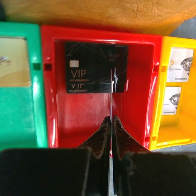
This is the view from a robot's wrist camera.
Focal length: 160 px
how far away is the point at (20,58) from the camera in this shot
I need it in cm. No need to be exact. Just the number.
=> 20
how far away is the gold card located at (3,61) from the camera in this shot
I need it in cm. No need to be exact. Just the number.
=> 20
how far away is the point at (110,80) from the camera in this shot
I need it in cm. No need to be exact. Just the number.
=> 23
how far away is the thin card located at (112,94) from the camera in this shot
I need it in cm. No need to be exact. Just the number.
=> 25
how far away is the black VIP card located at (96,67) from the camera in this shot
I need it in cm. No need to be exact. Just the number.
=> 22
